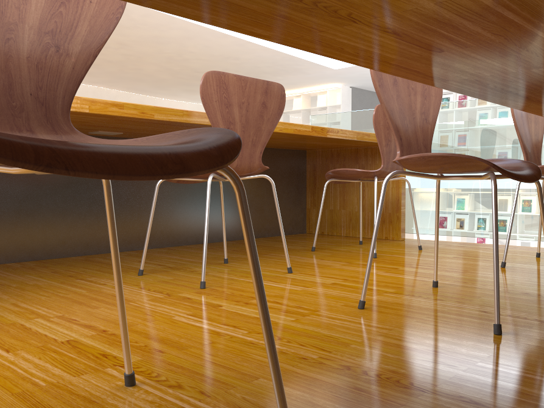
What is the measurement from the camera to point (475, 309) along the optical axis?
1405 millimetres

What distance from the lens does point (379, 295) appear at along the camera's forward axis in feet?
5.22

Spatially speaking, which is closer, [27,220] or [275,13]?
[275,13]

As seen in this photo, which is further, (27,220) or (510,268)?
(27,220)

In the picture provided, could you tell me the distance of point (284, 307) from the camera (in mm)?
1445

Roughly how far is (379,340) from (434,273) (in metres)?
0.64

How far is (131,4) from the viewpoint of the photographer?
6.96 m

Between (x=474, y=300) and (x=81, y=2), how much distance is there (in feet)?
4.10

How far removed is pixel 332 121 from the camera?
3563 millimetres

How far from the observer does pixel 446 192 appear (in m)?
3.08

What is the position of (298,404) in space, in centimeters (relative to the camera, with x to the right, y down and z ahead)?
(4, 30, 81)

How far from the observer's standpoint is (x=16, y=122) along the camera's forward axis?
0.71 m

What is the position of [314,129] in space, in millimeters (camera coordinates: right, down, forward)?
(198, -352, 2544)

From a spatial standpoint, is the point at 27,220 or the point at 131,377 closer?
the point at 131,377

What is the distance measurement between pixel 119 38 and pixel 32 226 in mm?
6747

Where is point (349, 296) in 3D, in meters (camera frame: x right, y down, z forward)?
(0.23, 0.27, 1.57)

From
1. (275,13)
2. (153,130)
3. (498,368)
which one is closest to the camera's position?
(275,13)

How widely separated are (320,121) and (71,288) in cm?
228

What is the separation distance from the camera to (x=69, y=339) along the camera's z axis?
45.5 inches

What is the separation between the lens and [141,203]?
272cm

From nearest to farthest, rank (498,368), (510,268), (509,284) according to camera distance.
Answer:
1. (498,368)
2. (509,284)
3. (510,268)

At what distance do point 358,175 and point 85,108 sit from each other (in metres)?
1.28

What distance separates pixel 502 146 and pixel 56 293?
7.64 ft
